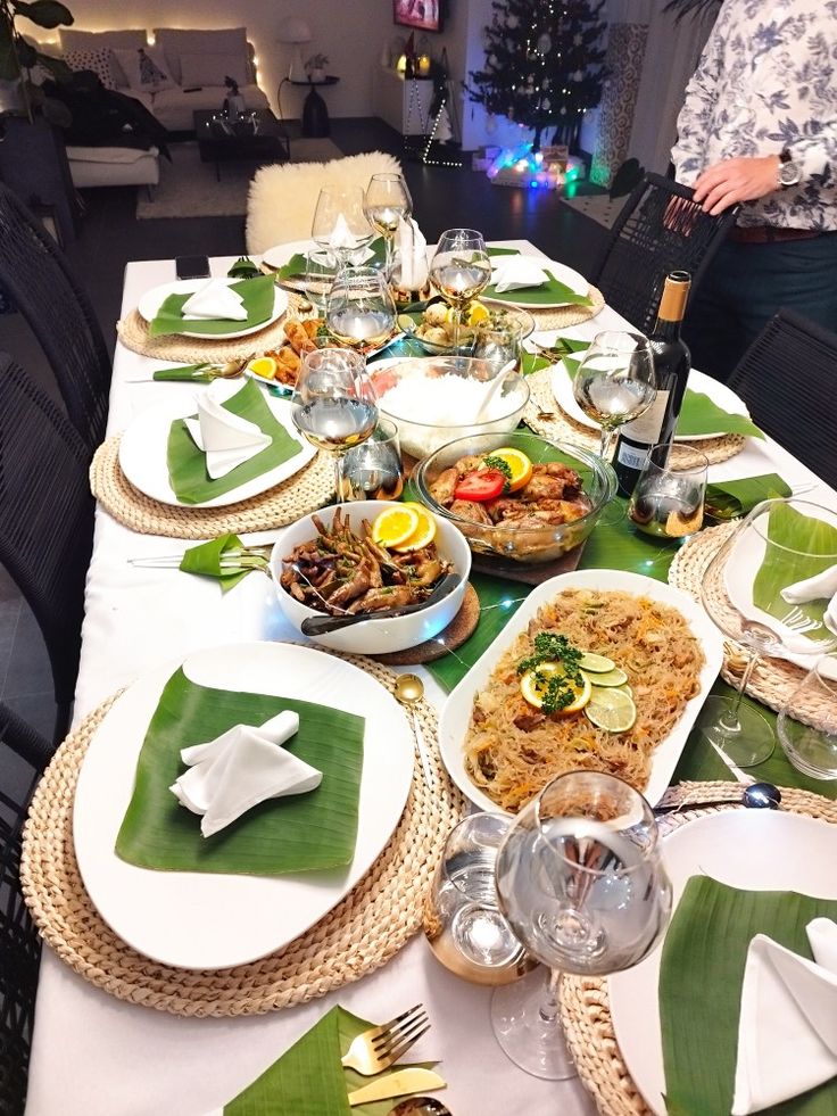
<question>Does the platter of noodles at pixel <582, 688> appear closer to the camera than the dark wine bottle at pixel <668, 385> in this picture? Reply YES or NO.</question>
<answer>YES</answer>
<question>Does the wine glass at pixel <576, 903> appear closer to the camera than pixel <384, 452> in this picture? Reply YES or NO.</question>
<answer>YES</answer>
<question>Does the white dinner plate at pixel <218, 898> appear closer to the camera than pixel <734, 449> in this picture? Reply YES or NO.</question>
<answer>YES</answer>
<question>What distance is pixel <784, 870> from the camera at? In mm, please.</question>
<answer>Maybe 778 mm.</answer>
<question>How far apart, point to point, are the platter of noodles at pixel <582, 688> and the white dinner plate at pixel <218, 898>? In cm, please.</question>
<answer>Just about 34.7 cm.</answer>
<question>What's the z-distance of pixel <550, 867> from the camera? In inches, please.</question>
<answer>I'd estimate 25.4 in.</answer>
